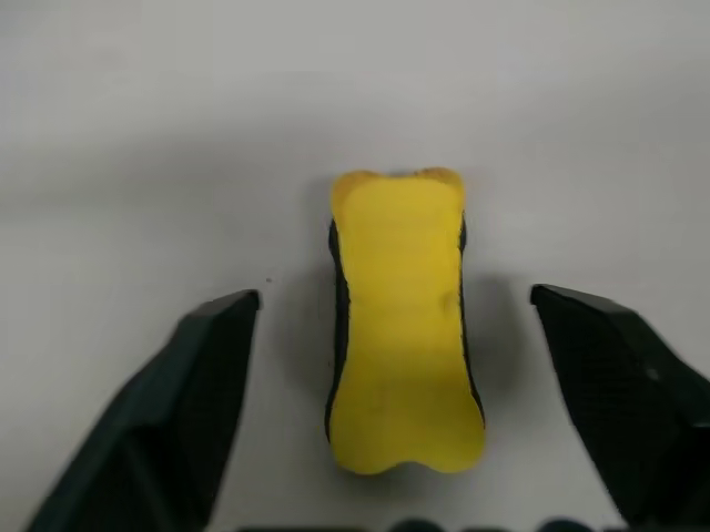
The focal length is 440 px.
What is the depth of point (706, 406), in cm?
6.1
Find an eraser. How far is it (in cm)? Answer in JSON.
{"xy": [405, 321], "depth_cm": 9.6}
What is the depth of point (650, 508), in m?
0.07
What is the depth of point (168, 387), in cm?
6.4
